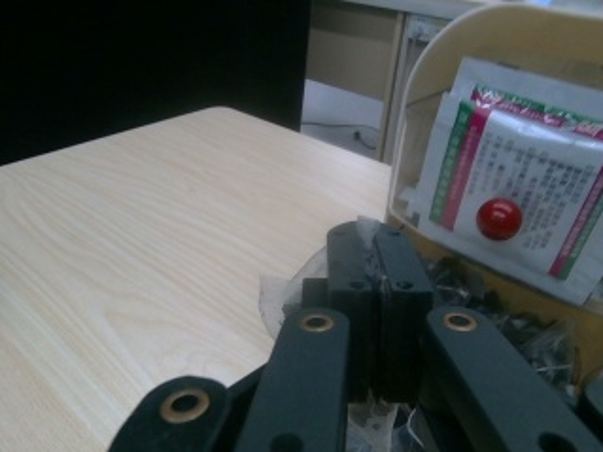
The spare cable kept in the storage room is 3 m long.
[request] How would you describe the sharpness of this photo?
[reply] Slightly soft and grainy
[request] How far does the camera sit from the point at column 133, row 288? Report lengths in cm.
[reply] ~31.5 centimeters
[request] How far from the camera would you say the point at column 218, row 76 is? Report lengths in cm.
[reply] ~118.1 centimeters
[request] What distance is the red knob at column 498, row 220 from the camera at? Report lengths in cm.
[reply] ~15.7 centimeters
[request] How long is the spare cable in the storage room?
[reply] The spare cable is 3 m long.
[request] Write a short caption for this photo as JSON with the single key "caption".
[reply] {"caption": "A dark gripper over a light wooden table beside a container of packets"}
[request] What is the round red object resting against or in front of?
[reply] It is in front of a white packet with printed text and green and pink stripes.
